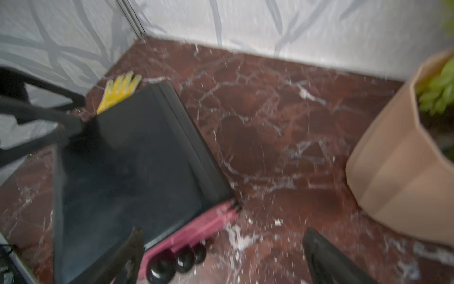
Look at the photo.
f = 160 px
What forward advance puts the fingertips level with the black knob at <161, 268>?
25 mm
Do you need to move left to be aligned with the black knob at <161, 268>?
yes
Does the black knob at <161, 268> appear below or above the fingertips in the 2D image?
below
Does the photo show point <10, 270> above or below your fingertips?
below
